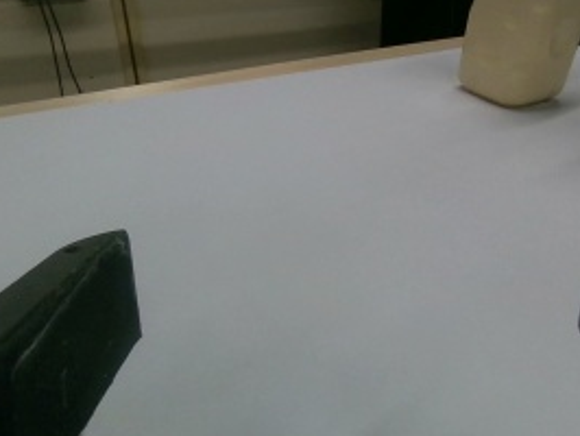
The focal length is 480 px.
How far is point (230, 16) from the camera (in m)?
1.531
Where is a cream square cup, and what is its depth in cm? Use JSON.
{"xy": [528, 14], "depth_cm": 38.9}
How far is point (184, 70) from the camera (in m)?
1.552
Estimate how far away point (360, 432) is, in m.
0.172
